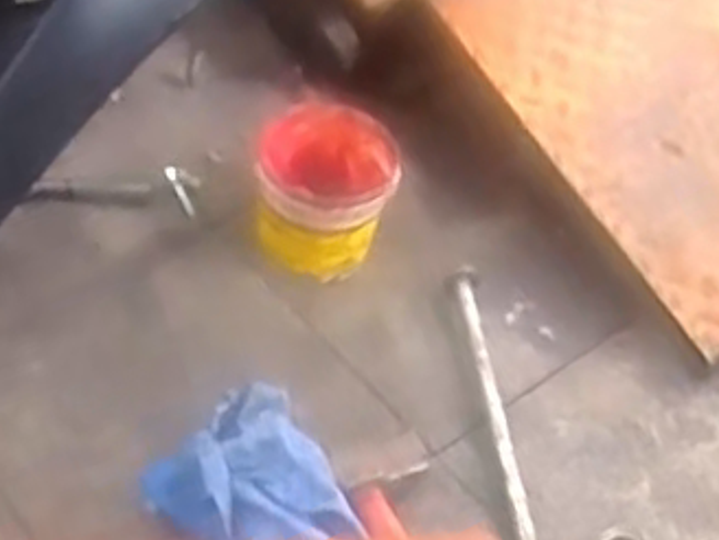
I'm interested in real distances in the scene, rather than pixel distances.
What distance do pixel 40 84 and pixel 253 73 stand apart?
1.037 feet

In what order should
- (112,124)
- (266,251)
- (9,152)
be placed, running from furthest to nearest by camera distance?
(112,124), (266,251), (9,152)

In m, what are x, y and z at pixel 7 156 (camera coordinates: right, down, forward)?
(-0.284, -0.091, 0.987)

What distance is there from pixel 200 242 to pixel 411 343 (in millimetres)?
205

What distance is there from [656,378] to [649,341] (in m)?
0.04

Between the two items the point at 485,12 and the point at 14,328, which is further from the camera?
the point at 485,12

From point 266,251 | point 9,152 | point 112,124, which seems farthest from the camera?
point 112,124

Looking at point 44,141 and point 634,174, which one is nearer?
point 44,141

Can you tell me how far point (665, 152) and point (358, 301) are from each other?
319 mm

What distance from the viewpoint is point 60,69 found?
3.306 feet

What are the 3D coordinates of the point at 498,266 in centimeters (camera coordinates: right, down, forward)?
(12.7, -0.3, 116.3)

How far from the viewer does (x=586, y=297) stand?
3.776 ft

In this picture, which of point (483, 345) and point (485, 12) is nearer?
point (483, 345)

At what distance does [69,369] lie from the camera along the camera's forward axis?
1.04 m

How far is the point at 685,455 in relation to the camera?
102.9cm

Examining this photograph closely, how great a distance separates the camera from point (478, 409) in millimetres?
1021

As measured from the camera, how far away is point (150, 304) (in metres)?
1.07

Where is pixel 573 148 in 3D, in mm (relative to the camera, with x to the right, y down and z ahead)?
(191, -110, 1135)

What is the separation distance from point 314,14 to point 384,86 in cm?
10.3

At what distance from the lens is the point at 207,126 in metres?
1.23

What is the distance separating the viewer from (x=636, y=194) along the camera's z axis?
114.3 cm

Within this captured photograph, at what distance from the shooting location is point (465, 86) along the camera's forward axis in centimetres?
119.6

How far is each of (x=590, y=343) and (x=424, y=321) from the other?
0.15m
